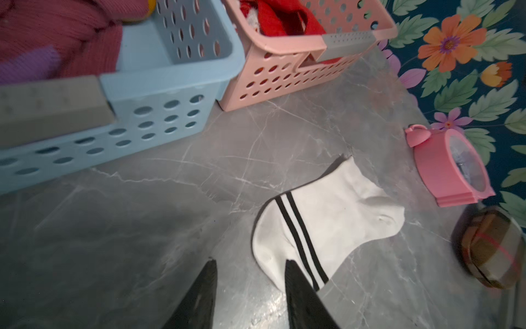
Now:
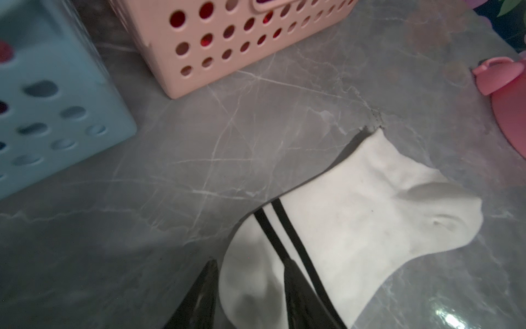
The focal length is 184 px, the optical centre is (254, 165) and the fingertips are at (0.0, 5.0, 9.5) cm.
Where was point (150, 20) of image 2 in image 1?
[247, 70]
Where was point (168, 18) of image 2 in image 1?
[256, 69]
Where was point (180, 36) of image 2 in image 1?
[254, 78]
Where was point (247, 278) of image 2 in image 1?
[270, 240]
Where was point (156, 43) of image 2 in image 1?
[241, 79]
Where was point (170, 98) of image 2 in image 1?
[223, 111]
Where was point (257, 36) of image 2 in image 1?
[287, 83]
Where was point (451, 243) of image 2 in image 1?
[387, 233]
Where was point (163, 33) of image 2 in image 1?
[249, 75]
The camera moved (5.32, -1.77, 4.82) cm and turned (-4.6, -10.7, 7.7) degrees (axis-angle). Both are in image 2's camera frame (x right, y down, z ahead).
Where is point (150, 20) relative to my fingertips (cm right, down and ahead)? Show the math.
In image 1: (247, 70)
Lens distortion: small
Corrected for the turn = (247, 70) rotated by (4.6, 10.7, -7.7) degrees = (268, 50)
Shift in x = 268 - 150 = 118 px
Pixels from centre = 268 - 254 = 14 px
Depth = (focal length * move right - pixels from centre * move ahead) / shift = (184 * 5.32 - 14 * 4.82) / 118 = (978.88 - 67.48) / 118 = 911.4 / 118 = 7.7 cm
Right of the camera ≈ -4.4 cm
Down from the camera ≈ -5.7 cm
From the fingertips = (right, down, depth) - fingertips = (-4.4, -5.7, 7.7) - (0.0, 5.0, 9.5) = (-4.4, -10.7, -1.8) cm
If I closed now, would that point be between the fingertips? no
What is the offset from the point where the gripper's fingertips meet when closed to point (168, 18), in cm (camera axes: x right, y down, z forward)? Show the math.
In image 1: (256, 69)
Lens distortion: small
Corrected for the turn = (256, 69) rotated by (4.6, 10.7, -7.7) degrees = (277, 46)
Shift in x = 277 - 168 = 109 px
Pixels from centre = 277 - 254 = 23 px
Depth = (focal length * move right - pixels from centre * move ahead) / shift = (184 * 5.32 - 23 * 4.82) / 109 = (978.88 - 110.86) / 109 = 868.02 / 109 = 8.0 cm
Right of the camera ≈ -3.7 cm
Down from the camera ≈ -6.0 cm
From the fingertips = (right, down, depth) - fingertips = (-3.7, -6.0, 8.0) - (0.0, 5.0, 9.5) = (-3.7, -11.0, -1.5) cm
If I closed now, would that point be between the fingertips? no
